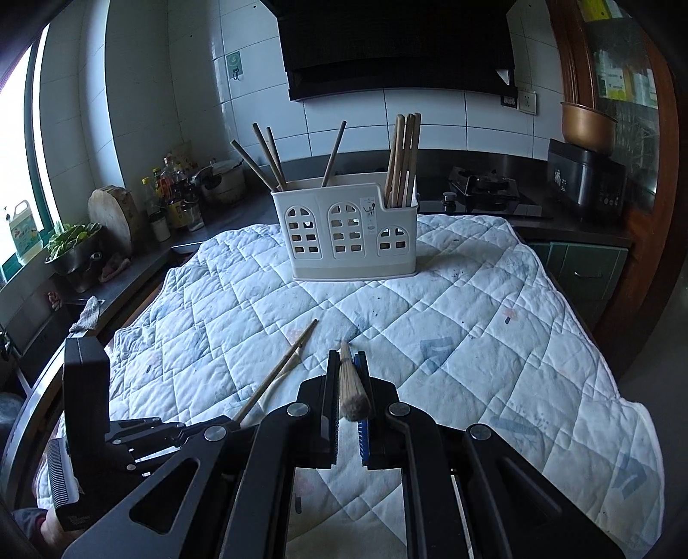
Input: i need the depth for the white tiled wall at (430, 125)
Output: approx. 864 millimetres
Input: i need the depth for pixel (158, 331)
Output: approx. 352 millimetres
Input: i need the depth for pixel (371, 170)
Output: approx. 999 millimetres
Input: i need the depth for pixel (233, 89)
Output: approx. 838 millimetres
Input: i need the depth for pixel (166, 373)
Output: approx. 279 millimetres
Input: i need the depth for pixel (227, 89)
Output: approx. 837 millimetres
